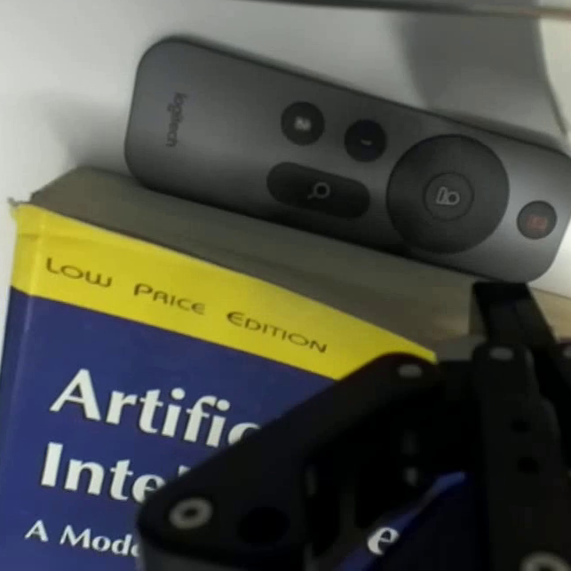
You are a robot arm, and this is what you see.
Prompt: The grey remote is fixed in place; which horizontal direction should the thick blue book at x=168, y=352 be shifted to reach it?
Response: right

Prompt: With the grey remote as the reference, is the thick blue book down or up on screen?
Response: down

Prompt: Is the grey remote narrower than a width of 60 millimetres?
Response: yes

